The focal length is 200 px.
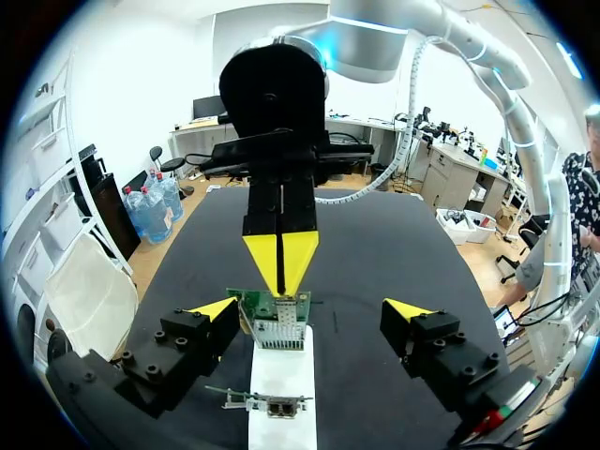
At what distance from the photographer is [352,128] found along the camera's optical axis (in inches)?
95.91

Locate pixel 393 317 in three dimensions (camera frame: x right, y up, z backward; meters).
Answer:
(0.046, -0.048, -0.094)

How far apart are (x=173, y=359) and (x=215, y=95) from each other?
3366 millimetres

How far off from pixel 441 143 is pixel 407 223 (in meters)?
1.812

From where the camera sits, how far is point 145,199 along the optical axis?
3.925 ft

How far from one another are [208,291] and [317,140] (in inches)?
11.46

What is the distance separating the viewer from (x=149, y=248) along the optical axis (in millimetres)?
1302

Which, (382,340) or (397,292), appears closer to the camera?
(382,340)

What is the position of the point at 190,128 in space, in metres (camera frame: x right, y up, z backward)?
(-1.479, 1.255, -1.908)

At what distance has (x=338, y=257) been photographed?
14.73 inches

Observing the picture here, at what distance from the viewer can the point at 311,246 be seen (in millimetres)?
115

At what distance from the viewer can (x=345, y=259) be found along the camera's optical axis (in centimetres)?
37.0

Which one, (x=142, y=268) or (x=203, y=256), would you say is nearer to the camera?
(x=203, y=256)

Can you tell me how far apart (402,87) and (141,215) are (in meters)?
3.453

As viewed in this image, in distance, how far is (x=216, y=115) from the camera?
2338 millimetres

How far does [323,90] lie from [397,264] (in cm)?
34.8

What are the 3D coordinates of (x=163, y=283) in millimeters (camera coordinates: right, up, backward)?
(-274, -102, -287)

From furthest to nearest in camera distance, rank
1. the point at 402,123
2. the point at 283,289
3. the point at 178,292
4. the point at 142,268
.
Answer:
the point at 402,123 > the point at 142,268 > the point at 178,292 > the point at 283,289

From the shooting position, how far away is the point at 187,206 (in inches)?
72.09

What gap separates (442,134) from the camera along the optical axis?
152.2cm

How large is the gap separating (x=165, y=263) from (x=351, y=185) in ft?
7.327

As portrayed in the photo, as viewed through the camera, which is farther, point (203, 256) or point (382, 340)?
point (203, 256)

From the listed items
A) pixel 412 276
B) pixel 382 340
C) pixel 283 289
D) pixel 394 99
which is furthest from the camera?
pixel 394 99
